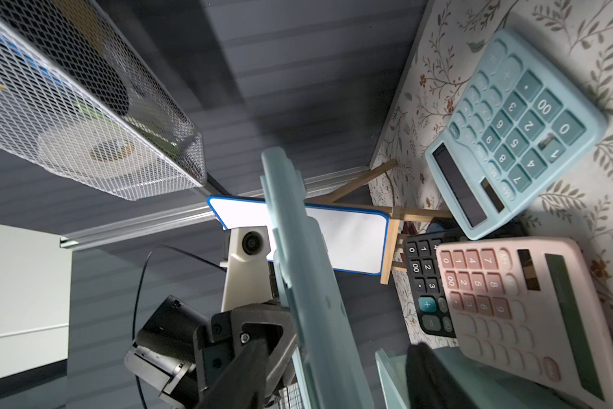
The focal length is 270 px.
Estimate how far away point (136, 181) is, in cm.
36.8
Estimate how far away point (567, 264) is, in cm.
19.6
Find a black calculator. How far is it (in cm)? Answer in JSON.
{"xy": [420, 244], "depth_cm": 34.5}
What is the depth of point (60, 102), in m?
0.23
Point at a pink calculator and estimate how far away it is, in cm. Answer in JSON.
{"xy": [531, 326], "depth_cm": 23.9}
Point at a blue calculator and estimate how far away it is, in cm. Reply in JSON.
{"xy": [522, 127], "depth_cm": 21.6}
